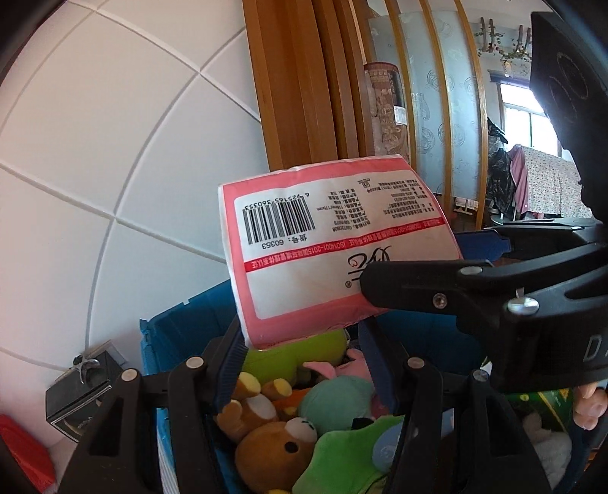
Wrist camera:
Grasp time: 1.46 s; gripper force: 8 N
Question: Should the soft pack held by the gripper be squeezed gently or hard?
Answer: Gently

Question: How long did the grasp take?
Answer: The grasp took 1.46 s.

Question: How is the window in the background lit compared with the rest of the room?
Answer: Very bright, nearly washed out

Question: Tell me how far into the scene the green plush at [293, 355] sits, measured from the camera. Answer in mm. Roughly is fine.
Answer: 350 mm.

Question: closer one? the pink-and-white tissue pack at [334, 246] / the point at [212, 154]
Answer: The pink-and-white tissue pack at [334, 246].

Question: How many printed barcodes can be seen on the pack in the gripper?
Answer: There is one barcode on the pack.

